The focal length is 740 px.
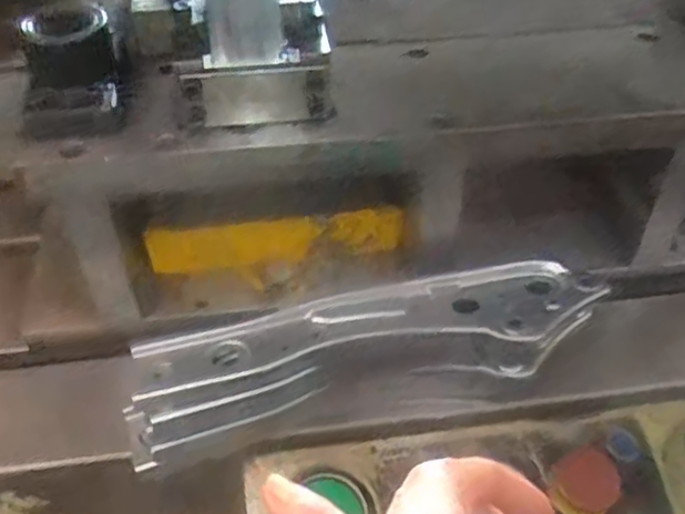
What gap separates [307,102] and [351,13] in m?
0.163

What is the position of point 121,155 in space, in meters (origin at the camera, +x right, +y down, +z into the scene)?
(-0.187, -0.085, 0.633)

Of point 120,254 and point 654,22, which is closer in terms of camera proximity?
point 120,254

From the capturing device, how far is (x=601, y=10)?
864mm

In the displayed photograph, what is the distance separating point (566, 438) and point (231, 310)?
0.361 metres

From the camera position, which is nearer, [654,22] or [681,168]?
[681,168]

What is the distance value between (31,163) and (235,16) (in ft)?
0.680

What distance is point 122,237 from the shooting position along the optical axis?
689mm

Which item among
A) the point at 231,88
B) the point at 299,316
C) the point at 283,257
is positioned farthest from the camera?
the point at 283,257

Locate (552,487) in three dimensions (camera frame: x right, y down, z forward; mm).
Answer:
(187, 206, 651)

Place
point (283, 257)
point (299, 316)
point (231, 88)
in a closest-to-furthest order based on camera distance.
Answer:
point (231, 88), point (299, 316), point (283, 257)

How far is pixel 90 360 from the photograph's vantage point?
29.94 inches

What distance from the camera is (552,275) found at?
707 mm

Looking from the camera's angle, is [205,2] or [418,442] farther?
[418,442]

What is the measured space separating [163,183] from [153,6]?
169 mm

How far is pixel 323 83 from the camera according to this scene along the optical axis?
2.037 feet

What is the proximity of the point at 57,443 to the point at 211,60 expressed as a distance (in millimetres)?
393

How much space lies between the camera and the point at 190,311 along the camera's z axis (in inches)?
30.23

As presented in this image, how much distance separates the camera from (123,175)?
0.644 metres

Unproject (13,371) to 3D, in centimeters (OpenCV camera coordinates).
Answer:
(-32.9, 11.5, 74.7)

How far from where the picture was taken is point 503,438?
68.5 centimetres

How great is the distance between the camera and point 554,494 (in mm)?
648

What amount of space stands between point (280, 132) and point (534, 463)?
0.377 metres
